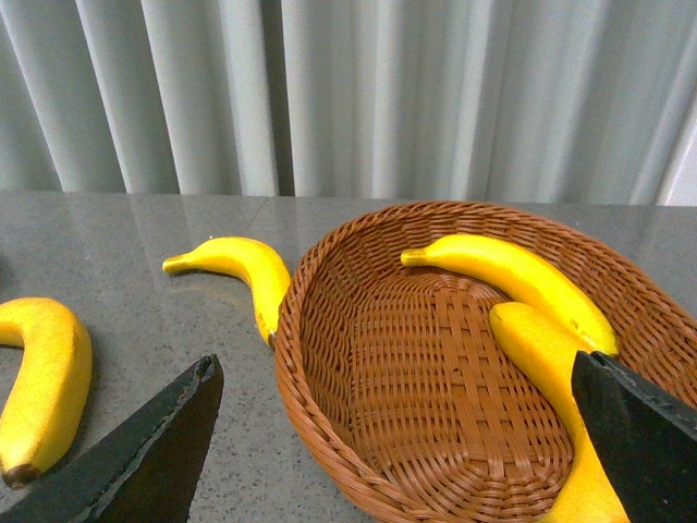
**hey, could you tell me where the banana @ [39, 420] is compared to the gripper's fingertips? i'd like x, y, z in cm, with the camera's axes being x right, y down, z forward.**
[-18.5, 6.6, 14.6]

